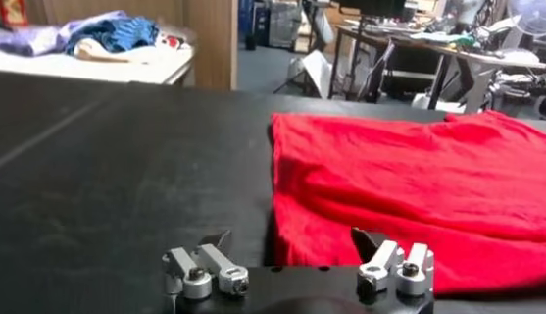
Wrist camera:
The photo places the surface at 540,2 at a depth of 135cm.
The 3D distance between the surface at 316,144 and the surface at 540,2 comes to 159cm.
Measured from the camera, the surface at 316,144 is 40cm away.
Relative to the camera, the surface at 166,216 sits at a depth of 27cm.
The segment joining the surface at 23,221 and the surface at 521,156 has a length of 57cm.
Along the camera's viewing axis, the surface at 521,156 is 44cm out.
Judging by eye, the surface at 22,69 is 63cm from the camera.
